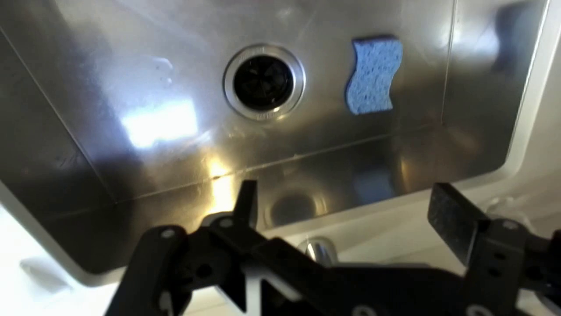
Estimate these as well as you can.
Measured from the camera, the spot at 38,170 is 442 mm away.
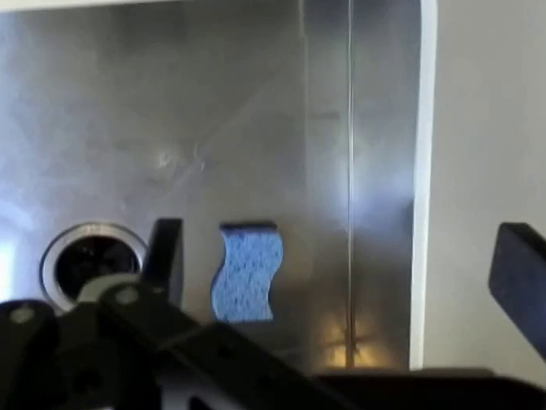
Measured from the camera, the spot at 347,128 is 614 mm away.
